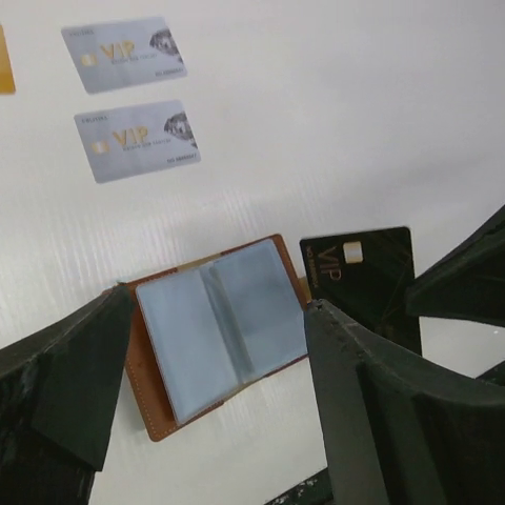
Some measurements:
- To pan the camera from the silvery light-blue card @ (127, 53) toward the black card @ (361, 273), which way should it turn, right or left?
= right
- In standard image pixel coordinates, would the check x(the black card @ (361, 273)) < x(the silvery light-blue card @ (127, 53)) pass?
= no
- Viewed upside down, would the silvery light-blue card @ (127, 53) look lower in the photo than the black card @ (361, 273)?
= yes
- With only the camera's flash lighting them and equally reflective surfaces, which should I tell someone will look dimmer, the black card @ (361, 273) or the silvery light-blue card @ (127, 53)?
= the silvery light-blue card
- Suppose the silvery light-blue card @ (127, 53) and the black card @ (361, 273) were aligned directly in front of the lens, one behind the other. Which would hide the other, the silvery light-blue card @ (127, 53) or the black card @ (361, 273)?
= the black card
